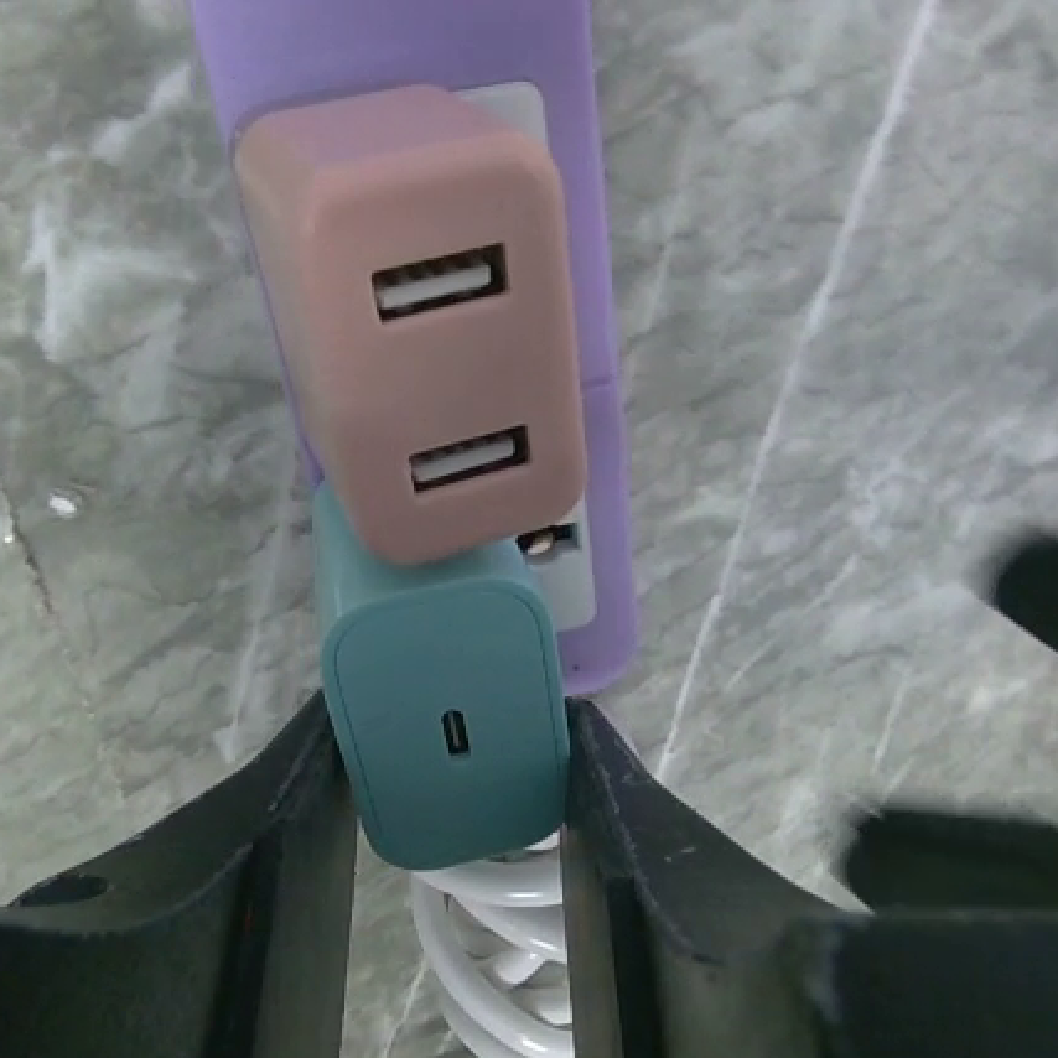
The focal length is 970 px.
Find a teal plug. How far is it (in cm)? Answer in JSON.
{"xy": [439, 655], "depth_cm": 11.1}
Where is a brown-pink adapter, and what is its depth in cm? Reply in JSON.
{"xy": [405, 211], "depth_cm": 8.2}
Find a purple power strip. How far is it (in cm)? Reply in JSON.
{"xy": [273, 55], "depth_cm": 11.3}
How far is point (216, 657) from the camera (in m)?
0.18
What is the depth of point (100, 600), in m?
0.17
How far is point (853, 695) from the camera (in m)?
0.26
